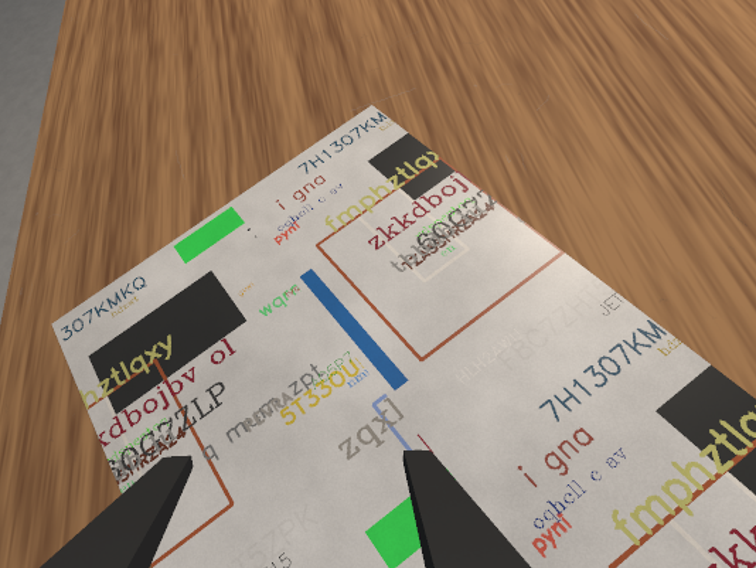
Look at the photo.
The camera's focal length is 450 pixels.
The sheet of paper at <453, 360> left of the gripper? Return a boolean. False
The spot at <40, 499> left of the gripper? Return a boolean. True
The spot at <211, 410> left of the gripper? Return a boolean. True
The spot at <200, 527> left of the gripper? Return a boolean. True
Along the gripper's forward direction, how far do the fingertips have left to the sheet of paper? 0.055 metres
